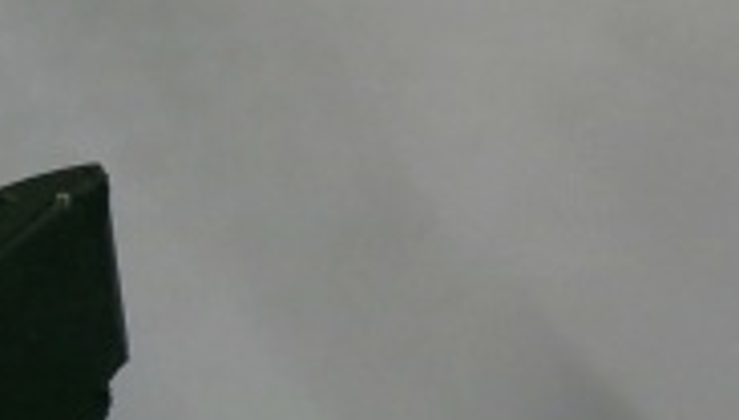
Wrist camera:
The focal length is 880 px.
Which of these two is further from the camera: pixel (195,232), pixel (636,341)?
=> pixel (195,232)
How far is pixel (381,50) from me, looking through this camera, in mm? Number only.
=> 210
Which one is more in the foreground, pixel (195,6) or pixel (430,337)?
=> pixel (430,337)
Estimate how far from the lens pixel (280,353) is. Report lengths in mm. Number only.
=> 174
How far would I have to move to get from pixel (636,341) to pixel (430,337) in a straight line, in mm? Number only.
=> 39
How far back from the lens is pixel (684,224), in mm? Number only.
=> 174
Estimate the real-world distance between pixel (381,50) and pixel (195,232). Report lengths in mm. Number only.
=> 61
